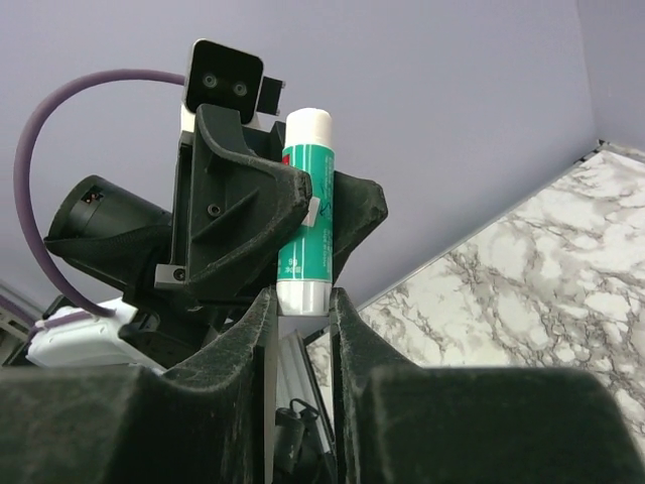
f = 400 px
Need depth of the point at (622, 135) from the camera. 29.5 in
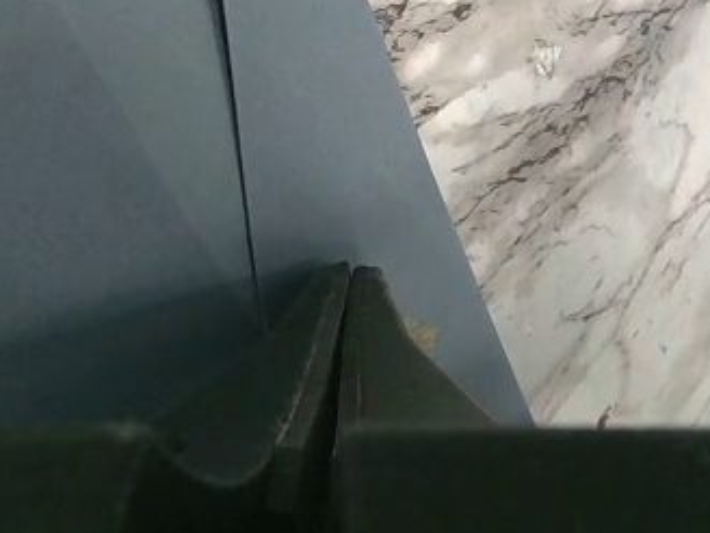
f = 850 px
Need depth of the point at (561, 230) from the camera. 8.3 in
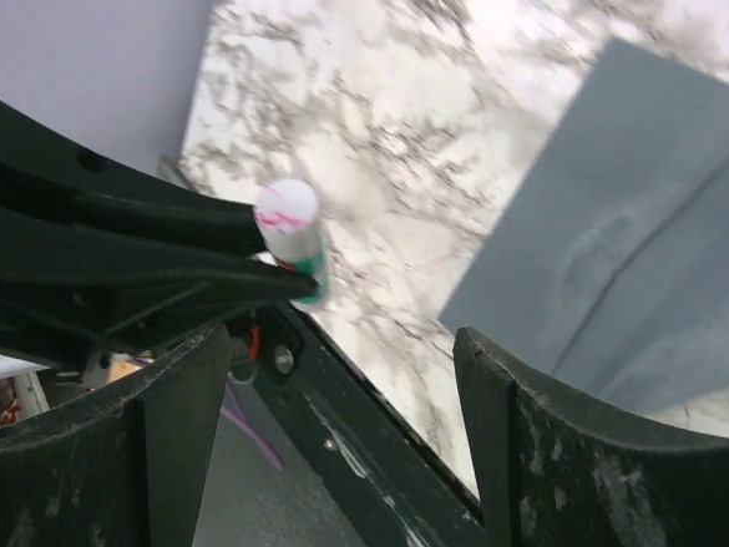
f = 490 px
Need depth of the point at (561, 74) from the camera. 12.0 in
